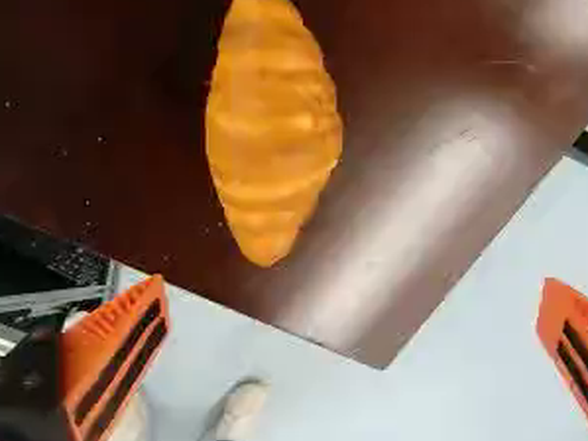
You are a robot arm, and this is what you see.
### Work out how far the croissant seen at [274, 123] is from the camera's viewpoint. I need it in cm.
Approximately 21.2 cm

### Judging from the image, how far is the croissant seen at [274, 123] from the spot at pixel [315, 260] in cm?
Approximately 11.6 cm

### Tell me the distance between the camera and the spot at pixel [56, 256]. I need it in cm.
Approximately 75.3 cm

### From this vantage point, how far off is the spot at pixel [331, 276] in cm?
Approximately 30.9 cm

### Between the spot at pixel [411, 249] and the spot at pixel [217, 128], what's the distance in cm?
Approximately 16.3 cm

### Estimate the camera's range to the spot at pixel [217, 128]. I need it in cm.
Approximately 21.8 cm

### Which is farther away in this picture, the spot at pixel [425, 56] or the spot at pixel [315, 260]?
The spot at pixel [315, 260]

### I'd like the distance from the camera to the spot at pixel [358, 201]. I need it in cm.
Approximately 28.9 cm

